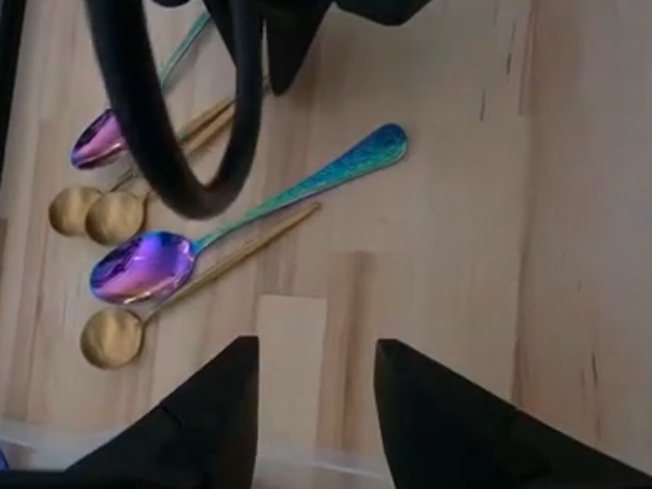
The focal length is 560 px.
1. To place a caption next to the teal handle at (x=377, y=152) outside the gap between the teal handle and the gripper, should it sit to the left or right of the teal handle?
right
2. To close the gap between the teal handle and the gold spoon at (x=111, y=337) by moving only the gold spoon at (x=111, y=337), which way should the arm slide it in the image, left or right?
right
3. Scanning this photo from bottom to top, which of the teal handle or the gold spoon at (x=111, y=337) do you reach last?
the teal handle
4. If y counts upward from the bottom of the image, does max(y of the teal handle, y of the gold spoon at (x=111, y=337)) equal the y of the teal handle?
yes
